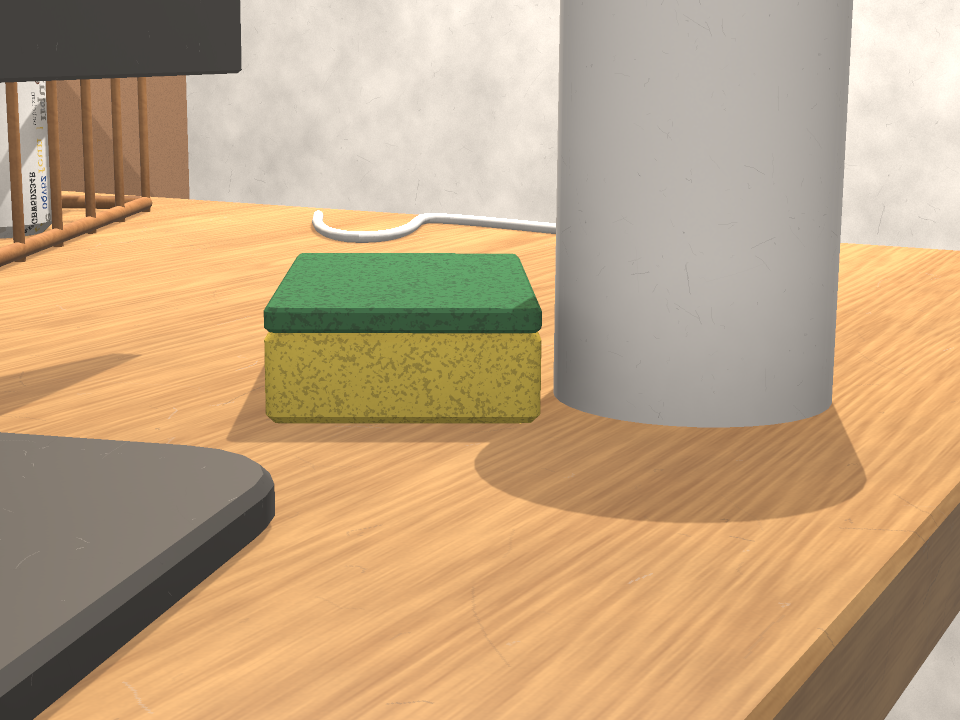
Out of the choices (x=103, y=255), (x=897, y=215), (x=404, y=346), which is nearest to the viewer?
(x=404, y=346)

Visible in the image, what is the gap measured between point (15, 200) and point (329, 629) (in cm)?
44.1

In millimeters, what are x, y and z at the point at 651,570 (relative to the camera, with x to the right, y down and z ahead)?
(30, 36, 270)

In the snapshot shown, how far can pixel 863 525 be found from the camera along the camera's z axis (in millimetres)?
296

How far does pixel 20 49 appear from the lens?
0.348m

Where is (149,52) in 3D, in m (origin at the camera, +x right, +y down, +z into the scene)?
(-0.087, -0.081, 0.412)

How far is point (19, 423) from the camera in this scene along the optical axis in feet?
1.214

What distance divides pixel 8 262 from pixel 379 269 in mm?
251

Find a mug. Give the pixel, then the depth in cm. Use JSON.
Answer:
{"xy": [699, 208], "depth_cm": 36.1}

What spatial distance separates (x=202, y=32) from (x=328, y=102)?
788 mm

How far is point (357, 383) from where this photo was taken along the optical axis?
1.209 ft

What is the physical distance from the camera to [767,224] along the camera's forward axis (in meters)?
0.364

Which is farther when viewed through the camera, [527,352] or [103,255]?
[103,255]

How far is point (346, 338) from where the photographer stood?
0.367m

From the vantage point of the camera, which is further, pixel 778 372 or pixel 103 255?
pixel 103 255

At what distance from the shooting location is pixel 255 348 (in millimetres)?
463

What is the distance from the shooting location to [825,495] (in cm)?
31.6

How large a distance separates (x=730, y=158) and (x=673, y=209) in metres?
0.017
